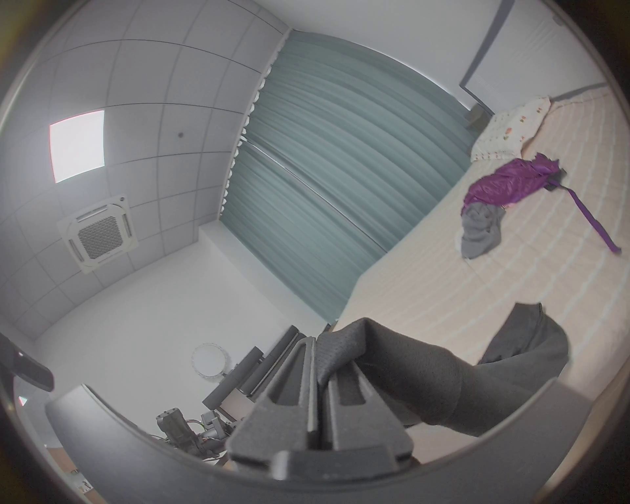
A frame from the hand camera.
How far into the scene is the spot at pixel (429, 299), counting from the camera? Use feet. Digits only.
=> 1.8
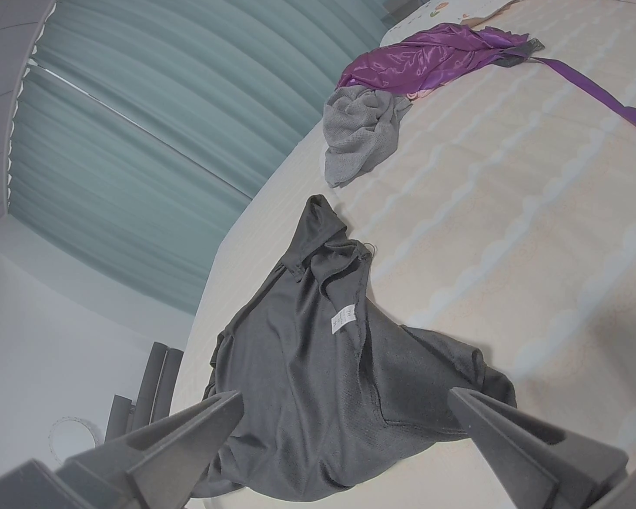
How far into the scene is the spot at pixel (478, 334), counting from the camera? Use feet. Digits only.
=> 0.4
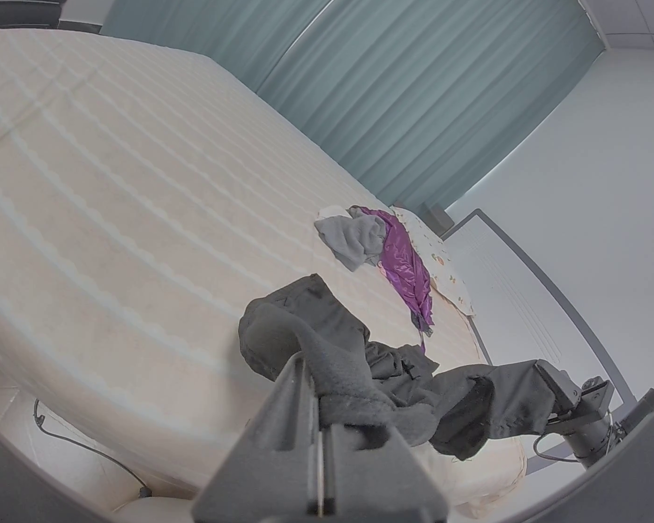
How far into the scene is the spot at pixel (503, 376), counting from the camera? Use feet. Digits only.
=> 0.7
